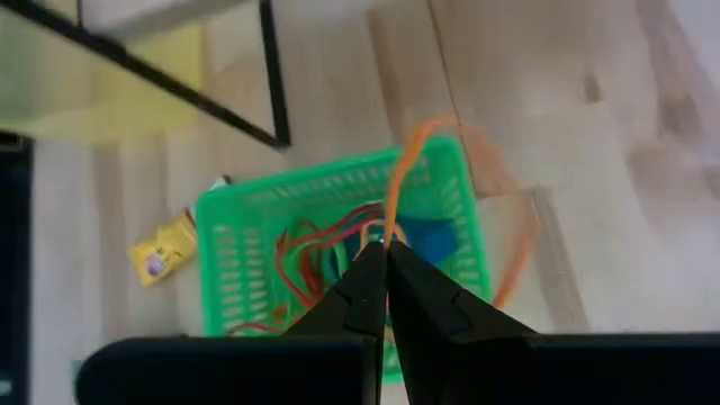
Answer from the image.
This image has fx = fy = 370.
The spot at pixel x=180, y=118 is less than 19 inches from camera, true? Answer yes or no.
yes

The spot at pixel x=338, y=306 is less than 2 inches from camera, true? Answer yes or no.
no

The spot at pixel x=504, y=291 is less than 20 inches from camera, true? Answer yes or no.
yes

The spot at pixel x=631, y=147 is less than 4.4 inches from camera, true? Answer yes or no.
no

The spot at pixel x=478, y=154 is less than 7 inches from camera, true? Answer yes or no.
no

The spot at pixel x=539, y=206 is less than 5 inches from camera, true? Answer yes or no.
no

